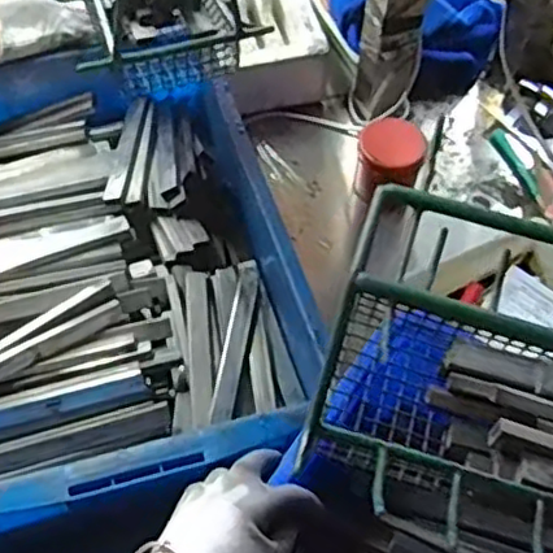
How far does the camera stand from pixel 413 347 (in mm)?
500

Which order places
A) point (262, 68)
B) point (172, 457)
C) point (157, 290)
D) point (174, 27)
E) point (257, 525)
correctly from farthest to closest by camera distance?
1. point (262, 68)
2. point (157, 290)
3. point (174, 27)
4. point (172, 457)
5. point (257, 525)

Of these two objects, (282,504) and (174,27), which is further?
(174,27)

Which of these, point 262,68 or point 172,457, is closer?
point 172,457

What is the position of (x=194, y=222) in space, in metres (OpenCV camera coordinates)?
(-0.084, -0.055, 0.799)

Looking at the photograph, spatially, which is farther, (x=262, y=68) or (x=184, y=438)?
(x=262, y=68)

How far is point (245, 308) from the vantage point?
0.739 m

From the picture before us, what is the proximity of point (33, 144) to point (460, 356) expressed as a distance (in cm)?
56.1

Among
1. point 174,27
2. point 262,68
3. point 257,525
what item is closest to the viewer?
point 257,525

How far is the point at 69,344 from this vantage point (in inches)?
28.56

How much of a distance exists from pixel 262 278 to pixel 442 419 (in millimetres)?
324

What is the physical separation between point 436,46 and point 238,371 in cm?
52.9

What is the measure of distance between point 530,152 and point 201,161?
1.410 feet

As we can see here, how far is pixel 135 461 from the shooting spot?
59.6cm

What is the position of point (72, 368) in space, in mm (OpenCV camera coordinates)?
(-186, 83, 718)

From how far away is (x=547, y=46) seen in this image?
1.003 metres

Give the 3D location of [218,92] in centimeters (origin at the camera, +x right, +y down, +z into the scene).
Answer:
(-5.9, -18.8, 80.5)

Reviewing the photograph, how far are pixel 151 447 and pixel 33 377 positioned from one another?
0.166 meters

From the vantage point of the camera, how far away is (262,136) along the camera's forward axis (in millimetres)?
1002

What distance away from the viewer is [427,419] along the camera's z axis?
484 millimetres

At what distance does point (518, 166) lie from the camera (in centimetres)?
97.3

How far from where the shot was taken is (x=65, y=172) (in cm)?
82.5

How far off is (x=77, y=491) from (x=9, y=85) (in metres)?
0.477
